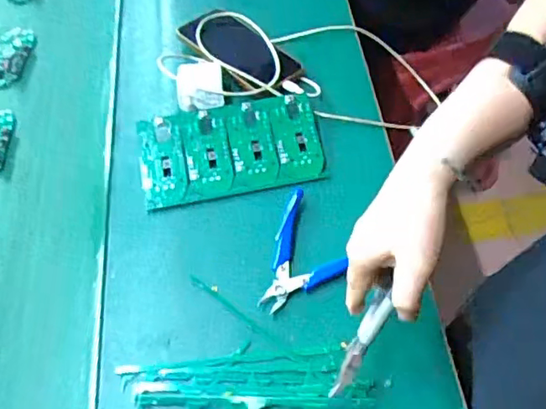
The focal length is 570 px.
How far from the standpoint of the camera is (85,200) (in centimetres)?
59.7

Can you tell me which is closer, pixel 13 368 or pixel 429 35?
pixel 13 368

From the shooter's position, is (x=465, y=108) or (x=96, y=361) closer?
(x=465, y=108)

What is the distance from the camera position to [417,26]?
1029 millimetres

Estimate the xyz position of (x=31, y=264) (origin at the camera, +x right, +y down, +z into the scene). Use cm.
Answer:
(-23.5, 5.8, 55.9)

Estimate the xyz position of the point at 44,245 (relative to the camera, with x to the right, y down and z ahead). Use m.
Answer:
(-0.228, 0.040, 0.571)

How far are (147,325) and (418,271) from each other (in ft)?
0.836

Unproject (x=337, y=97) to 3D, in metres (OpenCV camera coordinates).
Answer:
(0.084, -0.139, 0.743)

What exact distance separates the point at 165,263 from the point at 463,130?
30.1cm

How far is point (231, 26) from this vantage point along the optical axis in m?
0.697

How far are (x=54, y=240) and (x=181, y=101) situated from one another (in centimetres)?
19.6

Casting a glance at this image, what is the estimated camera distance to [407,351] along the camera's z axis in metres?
0.484

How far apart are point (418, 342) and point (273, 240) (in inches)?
6.32

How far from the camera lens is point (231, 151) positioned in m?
0.600

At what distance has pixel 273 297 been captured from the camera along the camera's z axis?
513 millimetres

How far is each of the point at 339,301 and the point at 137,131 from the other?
28.5cm

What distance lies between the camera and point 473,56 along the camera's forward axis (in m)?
1.124

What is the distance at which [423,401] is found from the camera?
0.463 m

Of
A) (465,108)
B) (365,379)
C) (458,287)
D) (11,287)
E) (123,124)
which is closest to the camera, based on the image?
(465,108)

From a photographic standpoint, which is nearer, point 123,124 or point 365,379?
point 365,379

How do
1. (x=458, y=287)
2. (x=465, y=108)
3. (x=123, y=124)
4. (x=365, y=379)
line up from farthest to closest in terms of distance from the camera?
(x=458, y=287), (x=123, y=124), (x=365, y=379), (x=465, y=108)

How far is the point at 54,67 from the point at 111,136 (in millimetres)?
137

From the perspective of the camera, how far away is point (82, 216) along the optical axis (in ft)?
1.926
